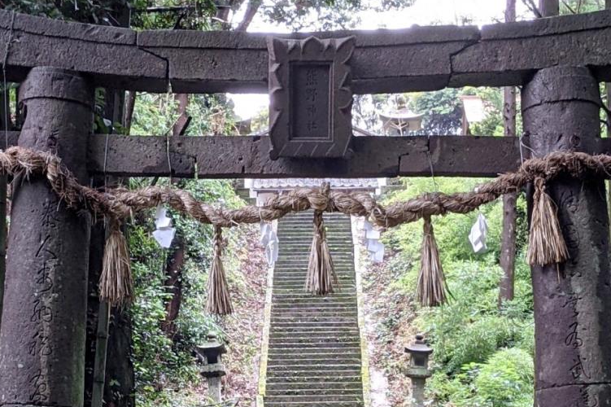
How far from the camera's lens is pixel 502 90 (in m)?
22.4

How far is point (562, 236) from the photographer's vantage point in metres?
4.81

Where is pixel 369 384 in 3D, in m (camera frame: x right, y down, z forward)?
(0.95, 2.67, 15.40)

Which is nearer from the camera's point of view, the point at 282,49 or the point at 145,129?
the point at 282,49

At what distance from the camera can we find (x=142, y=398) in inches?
562

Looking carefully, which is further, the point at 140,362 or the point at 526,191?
the point at 140,362

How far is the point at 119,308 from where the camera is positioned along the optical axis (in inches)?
279

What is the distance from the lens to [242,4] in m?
18.2

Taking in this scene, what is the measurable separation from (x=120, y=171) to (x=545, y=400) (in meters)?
2.29

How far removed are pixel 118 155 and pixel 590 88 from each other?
228 centimetres

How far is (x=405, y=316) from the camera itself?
1796 centimetres

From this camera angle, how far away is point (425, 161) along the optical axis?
5096mm

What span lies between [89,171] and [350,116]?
1289 mm

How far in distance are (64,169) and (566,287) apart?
2367 mm

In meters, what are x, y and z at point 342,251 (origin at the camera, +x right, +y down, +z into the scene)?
(0.74, 0.95, 20.89)

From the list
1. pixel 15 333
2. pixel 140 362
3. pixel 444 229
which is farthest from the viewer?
pixel 444 229

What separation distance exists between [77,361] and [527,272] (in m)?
15.3

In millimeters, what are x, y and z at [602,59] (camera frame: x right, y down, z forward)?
(1390, -673, 5006)

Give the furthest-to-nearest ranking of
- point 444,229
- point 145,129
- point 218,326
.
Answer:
1. point 444,229
2. point 218,326
3. point 145,129

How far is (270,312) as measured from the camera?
711 inches

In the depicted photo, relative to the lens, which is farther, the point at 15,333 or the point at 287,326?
the point at 287,326

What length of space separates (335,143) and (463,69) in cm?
70

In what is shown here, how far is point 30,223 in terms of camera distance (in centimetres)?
485
